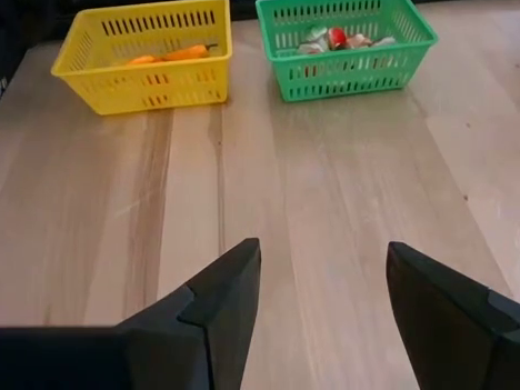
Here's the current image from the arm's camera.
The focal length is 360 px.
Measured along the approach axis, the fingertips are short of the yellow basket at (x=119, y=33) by 31.7 cm.
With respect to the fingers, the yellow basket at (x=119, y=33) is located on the left.
